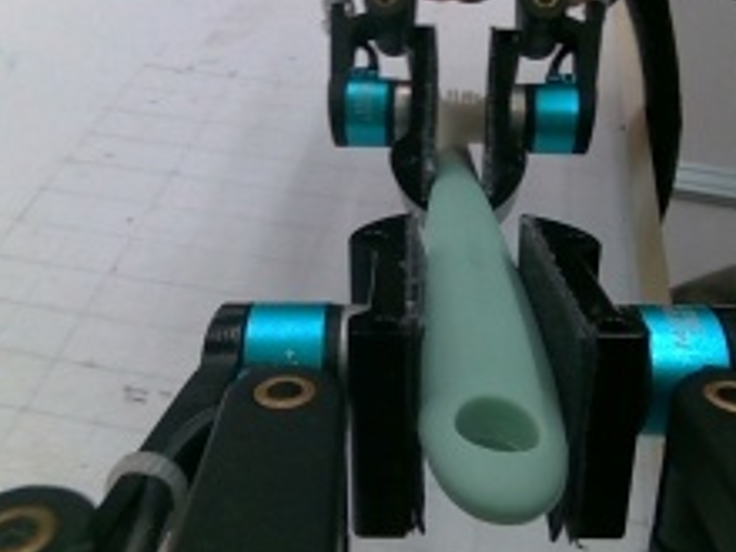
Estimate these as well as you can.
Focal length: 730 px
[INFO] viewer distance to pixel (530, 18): 14.8 centimeters.
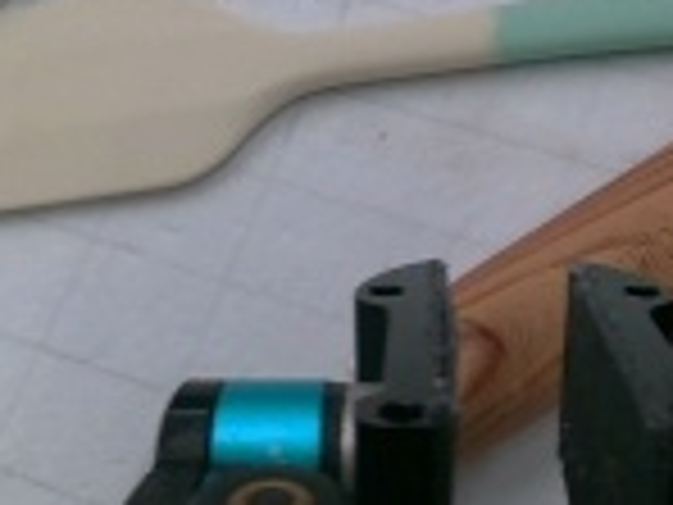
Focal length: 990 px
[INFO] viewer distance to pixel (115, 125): 17.0 centimeters.
